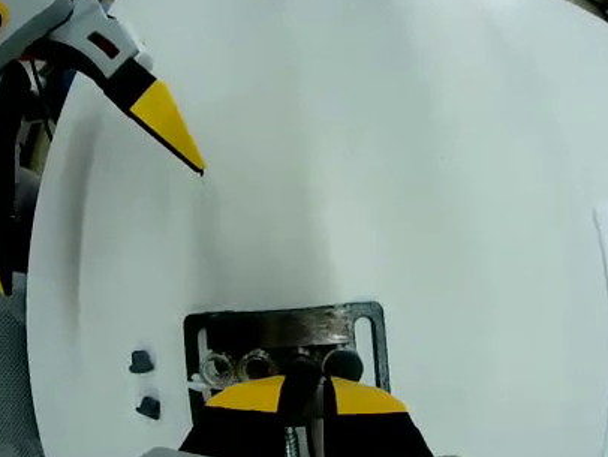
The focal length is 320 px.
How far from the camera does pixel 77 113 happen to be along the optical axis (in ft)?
0.880

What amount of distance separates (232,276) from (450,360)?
168 mm

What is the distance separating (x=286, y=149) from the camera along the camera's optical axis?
24.6cm

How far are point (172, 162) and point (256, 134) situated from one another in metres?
0.074

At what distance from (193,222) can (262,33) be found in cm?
21.3

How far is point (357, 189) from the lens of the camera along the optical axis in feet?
0.771

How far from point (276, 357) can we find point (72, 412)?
0.207 m

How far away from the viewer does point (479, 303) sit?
0.208m

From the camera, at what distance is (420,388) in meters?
0.193

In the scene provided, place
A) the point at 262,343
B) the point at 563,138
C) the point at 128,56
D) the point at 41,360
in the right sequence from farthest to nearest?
the point at 563,138 > the point at 41,360 > the point at 262,343 > the point at 128,56

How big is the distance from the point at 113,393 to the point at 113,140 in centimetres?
22.5

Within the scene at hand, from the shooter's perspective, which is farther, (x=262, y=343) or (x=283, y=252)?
(x=283, y=252)

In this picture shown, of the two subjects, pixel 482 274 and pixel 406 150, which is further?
pixel 406 150

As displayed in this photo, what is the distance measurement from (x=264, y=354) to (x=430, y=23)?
375 mm

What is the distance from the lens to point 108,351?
0.663 ft

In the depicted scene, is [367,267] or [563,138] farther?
[563,138]

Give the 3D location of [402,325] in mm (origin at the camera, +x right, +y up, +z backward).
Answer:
(68, -68, -206)

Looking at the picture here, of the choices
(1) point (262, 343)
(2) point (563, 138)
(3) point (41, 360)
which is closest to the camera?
(1) point (262, 343)

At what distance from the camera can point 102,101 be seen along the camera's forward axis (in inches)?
10.65

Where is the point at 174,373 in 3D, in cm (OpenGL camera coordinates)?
(-9.3, -10.5, -19.9)

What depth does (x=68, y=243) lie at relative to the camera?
22.7cm

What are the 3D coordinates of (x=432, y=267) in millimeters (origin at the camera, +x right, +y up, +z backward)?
(93, -28, -217)

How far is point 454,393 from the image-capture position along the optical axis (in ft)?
0.625
